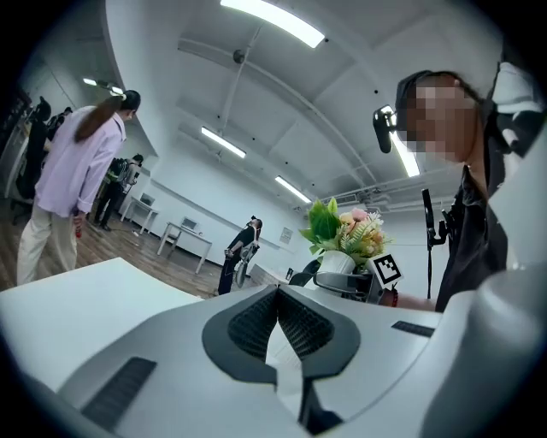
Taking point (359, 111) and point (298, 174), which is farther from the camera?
point (298, 174)

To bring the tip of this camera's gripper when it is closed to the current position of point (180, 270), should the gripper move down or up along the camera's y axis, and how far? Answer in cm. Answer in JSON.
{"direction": "down", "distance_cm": 91.5}

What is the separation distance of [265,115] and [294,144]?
3.037 ft

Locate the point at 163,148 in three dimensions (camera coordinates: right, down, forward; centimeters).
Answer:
(-348.0, -223.6, 297.4)

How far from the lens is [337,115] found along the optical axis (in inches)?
72.33

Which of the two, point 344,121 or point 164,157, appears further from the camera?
point 164,157

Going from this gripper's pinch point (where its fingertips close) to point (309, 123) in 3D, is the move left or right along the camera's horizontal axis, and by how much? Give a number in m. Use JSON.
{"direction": "right", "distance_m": 0.616}

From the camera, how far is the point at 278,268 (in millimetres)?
4669

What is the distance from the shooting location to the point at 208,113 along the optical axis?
8.442ft

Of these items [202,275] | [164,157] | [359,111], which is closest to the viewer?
[359,111]

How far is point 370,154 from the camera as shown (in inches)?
85.77

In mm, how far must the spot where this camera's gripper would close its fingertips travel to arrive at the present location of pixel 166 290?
494

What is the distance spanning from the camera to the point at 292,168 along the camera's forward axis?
141.61 inches

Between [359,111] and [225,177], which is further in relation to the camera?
[225,177]

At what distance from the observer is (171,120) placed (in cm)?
247.6

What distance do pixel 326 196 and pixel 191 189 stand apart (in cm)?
434.7

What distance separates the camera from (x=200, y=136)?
10.628 feet

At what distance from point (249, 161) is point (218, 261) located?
3277 mm

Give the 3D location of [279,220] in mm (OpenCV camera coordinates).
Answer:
(125, 3, 4745)

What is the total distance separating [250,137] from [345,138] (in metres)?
2.304

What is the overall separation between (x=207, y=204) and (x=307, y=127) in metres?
3.436

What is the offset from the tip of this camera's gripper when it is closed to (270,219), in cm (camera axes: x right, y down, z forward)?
(-19.1, -8.1, 449.5)

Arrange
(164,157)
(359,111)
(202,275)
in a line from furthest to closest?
1. (164,157)
2. (202,275)
3. (359,111)

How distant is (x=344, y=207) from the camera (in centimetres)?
320.0

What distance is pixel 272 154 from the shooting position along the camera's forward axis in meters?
3.315

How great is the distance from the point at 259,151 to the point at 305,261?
146.54 inches

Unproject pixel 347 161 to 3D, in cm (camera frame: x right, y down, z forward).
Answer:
(152.2, -125.3, 240.9)
